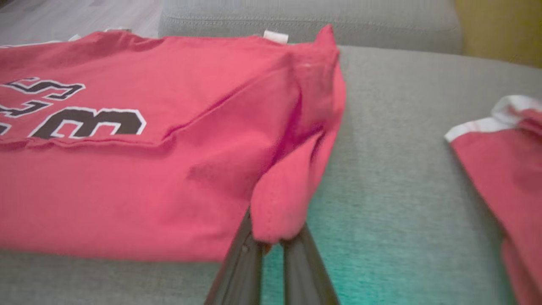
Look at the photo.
* **depth at the surface at (456,200):** 11.7 cm
* **farther object (the surface at (406,187) | the surface at (197,287)):** the surface at (406,187)
* **the surface at (311,23) range from camera:** 32.2 cm
